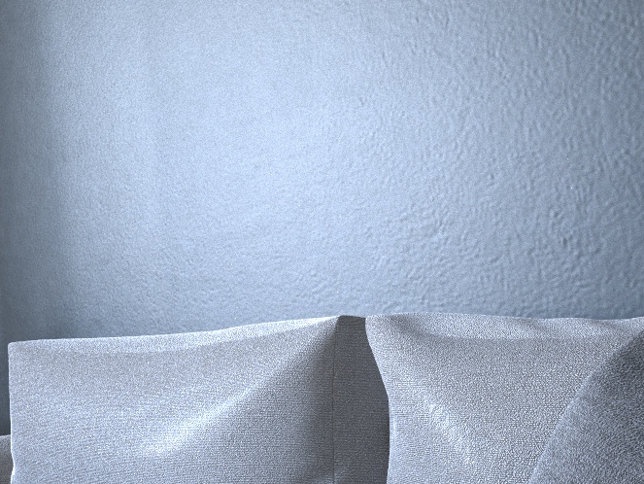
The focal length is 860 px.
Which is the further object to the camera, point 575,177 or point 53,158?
point 53,158

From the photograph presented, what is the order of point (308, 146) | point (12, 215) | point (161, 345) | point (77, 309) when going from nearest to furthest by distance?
point (161, 345)
point (308, 146)
point (77, 309)
point (12, 215)

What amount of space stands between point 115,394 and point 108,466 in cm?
12

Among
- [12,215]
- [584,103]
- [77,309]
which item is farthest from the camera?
[12,215]

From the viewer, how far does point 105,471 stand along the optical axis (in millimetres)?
1310

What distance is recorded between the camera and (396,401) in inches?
40.0

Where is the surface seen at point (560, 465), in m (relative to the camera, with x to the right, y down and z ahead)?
(0.20, 0.19, 0.73)

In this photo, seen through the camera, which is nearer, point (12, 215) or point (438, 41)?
point (438, 41)

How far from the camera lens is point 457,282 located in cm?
138

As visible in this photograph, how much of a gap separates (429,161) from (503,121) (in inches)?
5.5

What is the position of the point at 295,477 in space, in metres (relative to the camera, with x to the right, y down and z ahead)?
(-0.03, 0.31, 1.14)

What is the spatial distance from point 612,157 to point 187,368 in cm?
68

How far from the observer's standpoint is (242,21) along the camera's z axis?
167 centimetres

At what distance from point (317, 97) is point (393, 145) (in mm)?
190

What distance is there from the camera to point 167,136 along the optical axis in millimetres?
1812

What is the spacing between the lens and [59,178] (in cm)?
207

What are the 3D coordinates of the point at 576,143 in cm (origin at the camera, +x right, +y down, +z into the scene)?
(36, -14, 125)

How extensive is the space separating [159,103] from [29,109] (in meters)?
0.51

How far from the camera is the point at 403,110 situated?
1.43 m

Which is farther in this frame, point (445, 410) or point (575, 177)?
point (575, 177)

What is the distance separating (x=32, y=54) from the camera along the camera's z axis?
7.00 feet

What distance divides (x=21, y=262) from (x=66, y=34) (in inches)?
23.3

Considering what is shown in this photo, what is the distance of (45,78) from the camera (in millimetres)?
2100
